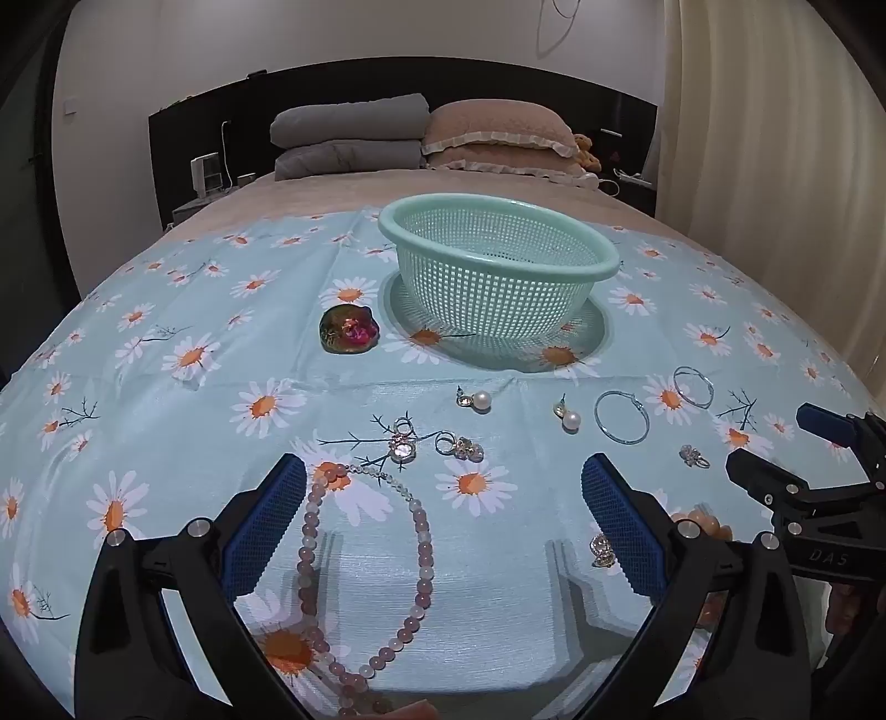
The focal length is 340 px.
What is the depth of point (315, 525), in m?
0.140
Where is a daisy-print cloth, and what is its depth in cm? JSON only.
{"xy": [166, 310], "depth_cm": 29.0}
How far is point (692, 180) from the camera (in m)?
1.097
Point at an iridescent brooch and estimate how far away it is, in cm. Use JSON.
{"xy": [349, 327], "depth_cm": 24.2}
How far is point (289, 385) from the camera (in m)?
0.216
